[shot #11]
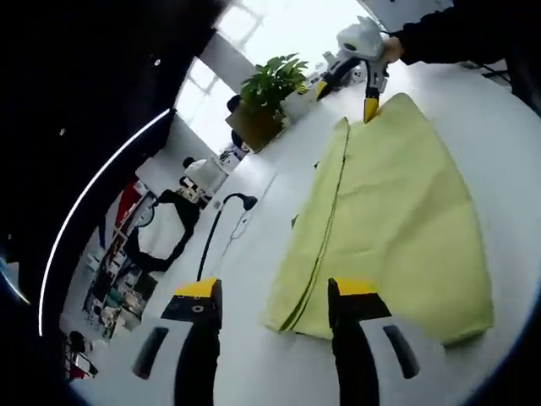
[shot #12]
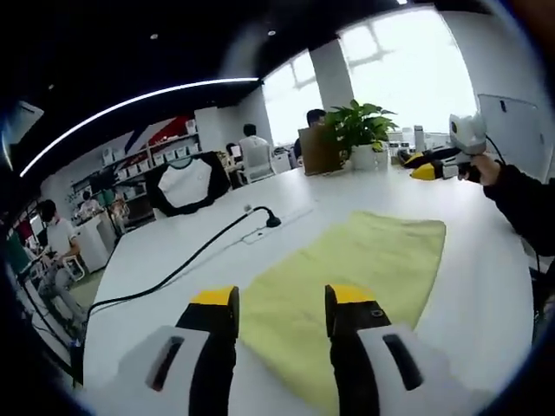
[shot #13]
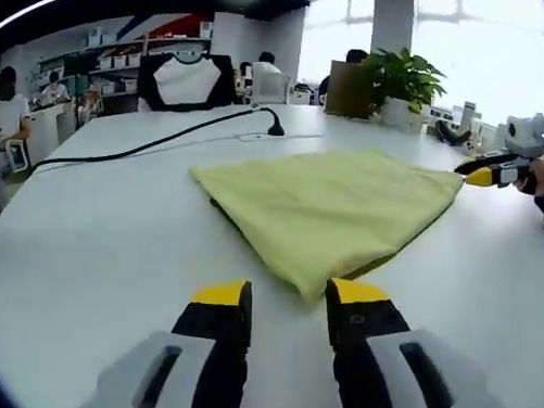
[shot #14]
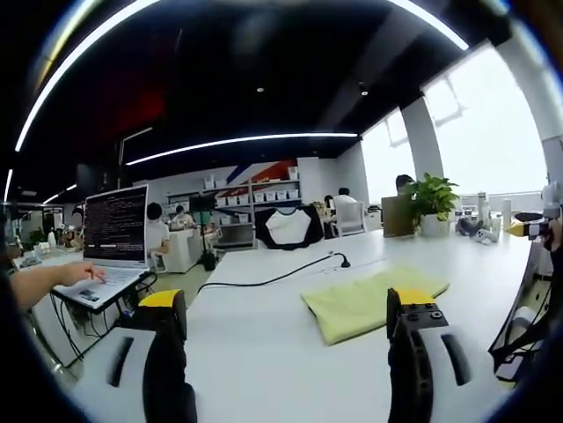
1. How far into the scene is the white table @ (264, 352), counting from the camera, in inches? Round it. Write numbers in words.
Ten inches
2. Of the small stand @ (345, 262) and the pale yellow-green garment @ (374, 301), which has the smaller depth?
The pale yellow-green garment
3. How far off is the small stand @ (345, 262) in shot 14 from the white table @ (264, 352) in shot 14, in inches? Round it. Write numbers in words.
Nineteen inches
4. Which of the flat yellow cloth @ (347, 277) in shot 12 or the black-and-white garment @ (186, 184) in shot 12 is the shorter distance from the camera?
The flat yellow cloth
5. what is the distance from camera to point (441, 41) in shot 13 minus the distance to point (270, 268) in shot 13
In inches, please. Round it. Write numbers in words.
Fifty-two inches
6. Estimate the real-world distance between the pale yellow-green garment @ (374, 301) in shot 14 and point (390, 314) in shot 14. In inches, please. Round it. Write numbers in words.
Fourteen inches
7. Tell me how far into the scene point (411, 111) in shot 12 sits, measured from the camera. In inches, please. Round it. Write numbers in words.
Sixty-five inches
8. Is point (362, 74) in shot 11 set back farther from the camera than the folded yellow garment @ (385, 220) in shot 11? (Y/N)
Y
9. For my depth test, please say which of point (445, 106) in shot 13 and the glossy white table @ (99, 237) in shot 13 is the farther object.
Point (445, 106) in shot 13
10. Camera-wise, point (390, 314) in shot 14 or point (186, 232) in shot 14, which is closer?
Point (390, 314) in shot 14
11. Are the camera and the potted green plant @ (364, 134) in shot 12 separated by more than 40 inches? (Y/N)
N
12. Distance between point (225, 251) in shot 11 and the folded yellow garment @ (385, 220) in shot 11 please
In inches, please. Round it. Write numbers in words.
Twelve inches
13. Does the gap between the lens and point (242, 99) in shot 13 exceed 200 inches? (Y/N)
N
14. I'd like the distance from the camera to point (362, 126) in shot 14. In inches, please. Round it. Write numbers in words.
One hundred fifty-two inches
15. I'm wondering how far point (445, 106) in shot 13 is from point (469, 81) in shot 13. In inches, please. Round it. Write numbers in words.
Seventeen inches
